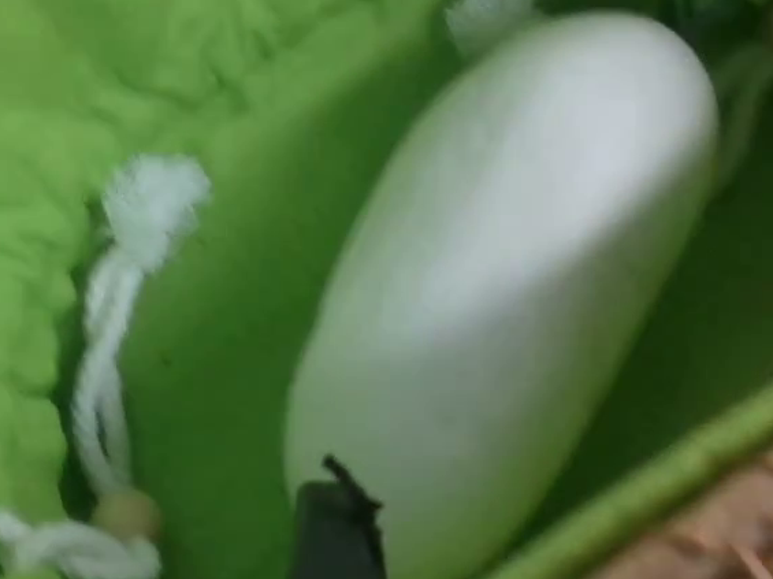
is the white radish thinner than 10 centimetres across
Yes
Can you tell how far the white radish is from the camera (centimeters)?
20.5 centimetres
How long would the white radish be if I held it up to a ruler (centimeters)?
9.5 centimetres
